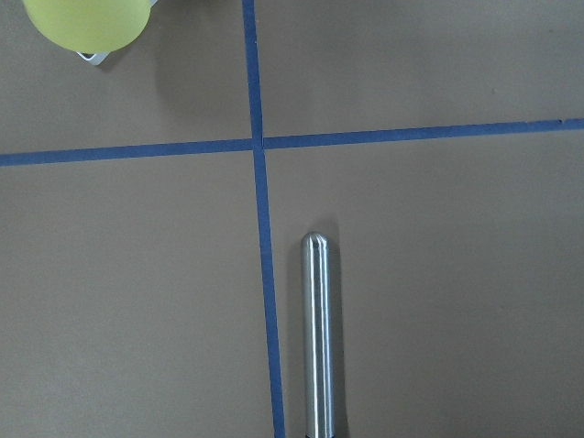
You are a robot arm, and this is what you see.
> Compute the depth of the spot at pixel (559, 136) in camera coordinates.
Approximately 371 mm.
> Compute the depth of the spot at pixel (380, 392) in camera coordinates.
Approximately 378 mm.
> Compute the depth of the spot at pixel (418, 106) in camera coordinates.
Approximately 364 mm.
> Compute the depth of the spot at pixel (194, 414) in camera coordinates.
Approximately 371 mm.
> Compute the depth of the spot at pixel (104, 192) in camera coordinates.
Approximately 356 mm.
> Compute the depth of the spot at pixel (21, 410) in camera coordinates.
Approximately 364 mm.
